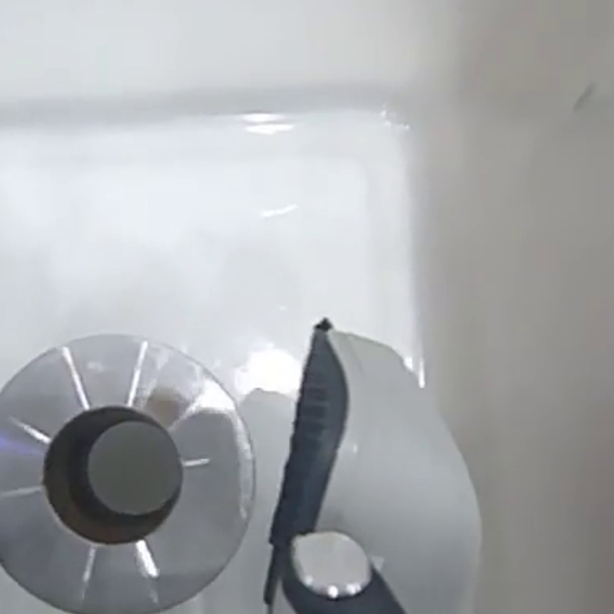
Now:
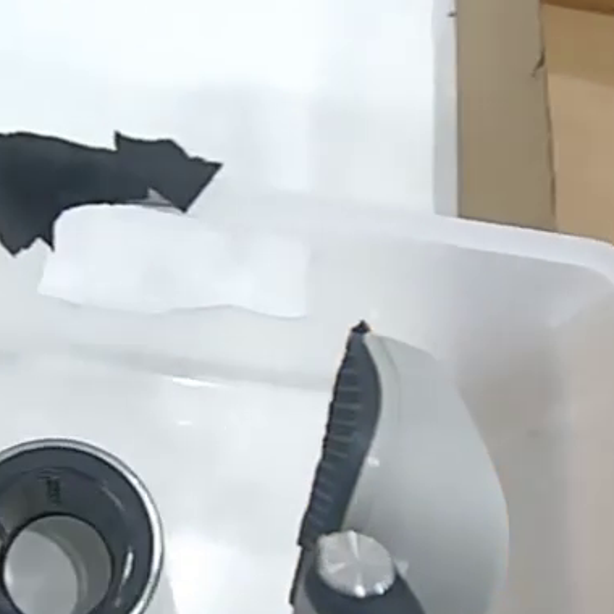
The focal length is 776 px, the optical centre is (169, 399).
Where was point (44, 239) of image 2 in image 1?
out of view
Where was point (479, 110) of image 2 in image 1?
out of view
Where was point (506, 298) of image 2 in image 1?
out of view
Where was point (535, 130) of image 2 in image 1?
out of view
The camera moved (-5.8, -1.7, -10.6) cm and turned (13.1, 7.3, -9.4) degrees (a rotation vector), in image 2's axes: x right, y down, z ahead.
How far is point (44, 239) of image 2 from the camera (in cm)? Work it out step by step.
Same point in image 1: out of view, so can't triangulate
Depth by eye ≈ 20.1 cm
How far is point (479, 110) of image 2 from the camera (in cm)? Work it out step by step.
Same point in image 1: out of view, so can't triangulate
Depth by eye ≈ 29.2 cm
